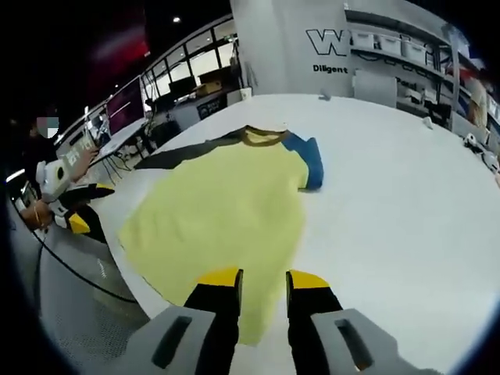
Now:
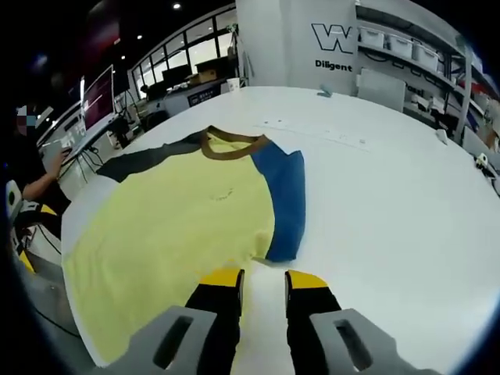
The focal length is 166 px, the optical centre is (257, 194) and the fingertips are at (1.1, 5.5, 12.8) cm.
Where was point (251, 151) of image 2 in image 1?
[281, 140]
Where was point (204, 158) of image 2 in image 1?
[246, 147]
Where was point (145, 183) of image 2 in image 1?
[197, 167]
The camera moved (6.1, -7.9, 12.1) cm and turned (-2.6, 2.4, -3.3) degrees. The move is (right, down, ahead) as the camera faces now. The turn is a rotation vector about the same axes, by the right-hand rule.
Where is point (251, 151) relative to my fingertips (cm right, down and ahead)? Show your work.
Match in image 1: (281, 140)
Lens distortion: small
With the camera's turn undone = (281, 140) rotated by (2.6, -2.4, 3.3) degrees = (278, 133)
Shift in x = 278 - 251 = 27 px
Pixels from centre = 278 - 257 = 21 px
Depth = (focal length * move right - pixels from centre * move ahead) / shift = (166 * 6.1 - 21 * 12.1) / 27 = (1012.6 - 254.1) / 27 = 758.5 / 27 = 28.1 cm
Right of the camera ~ -1.1 cm
Down from the camera ~ -7.4 cm
From the fingertips = (right, down, depth) - fingertips = (-1.1, -7.4, 28.1) - (1.1, 5.5, 12.8) = (-2.2, -12.9, 15.3) cm
Between the fingers? no
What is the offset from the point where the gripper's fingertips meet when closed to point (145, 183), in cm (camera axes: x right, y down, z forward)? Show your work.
Match in image 1: (197, 167)
Lens distortion: too large to triangulate
Depth ~ 25.8 cm
Right of the camera ~ -20.8 cm
Down from the camera ~ -2.2 cm
From the fingertips = (right, down, depth) - fingertips = (-20.8, -2.2, 25.8) - (1.1, 5.5, 12.8) = (-21.9, -7.7, 13.0) cm
Between the fingers? no
